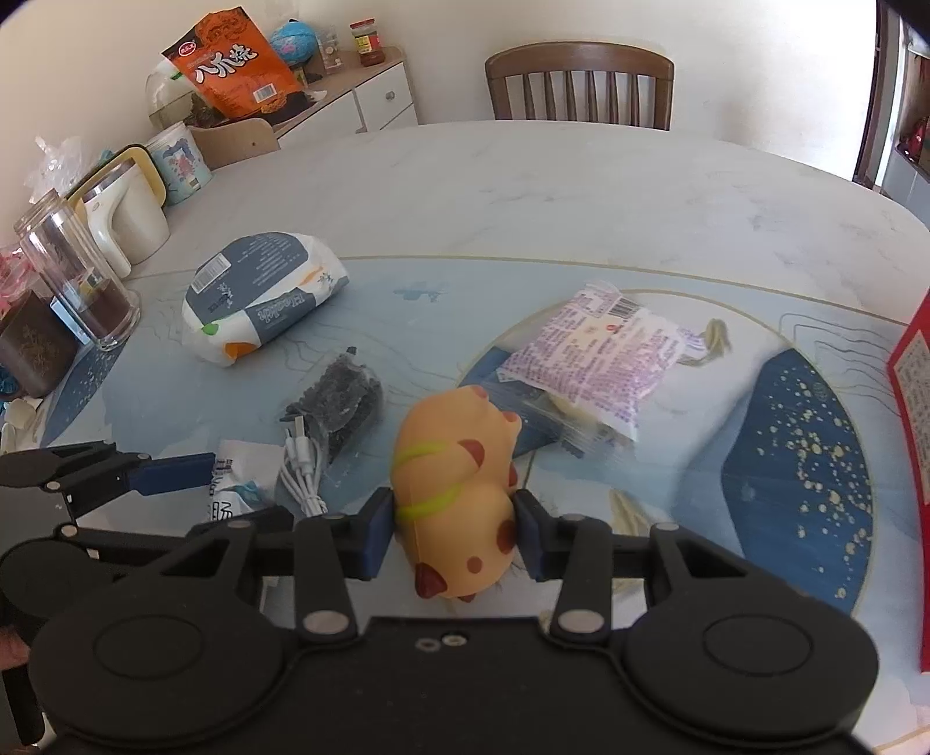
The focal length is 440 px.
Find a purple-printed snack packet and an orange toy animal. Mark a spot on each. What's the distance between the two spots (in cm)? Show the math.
Purple-printed snack packet: at (599, 355), depth ≈ 18.0 cm
Orange toy animal: at (454, 465), depth ≈ 13.2 cm
Difference across the image ≈ 7.4 cm
Depth difference = 18.0 − 13.2 = 4.8 cm
Total distance = √(difference across the image² + depth difference²) = √(7.4² + 4.8²) = 8.8 cm
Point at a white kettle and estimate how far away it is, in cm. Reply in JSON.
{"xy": [125, 221], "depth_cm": 40.4}
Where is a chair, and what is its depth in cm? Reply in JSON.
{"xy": [581, 59], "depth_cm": 75.2}
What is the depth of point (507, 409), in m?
0.211
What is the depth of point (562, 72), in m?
0.815
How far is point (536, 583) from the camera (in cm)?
16.8
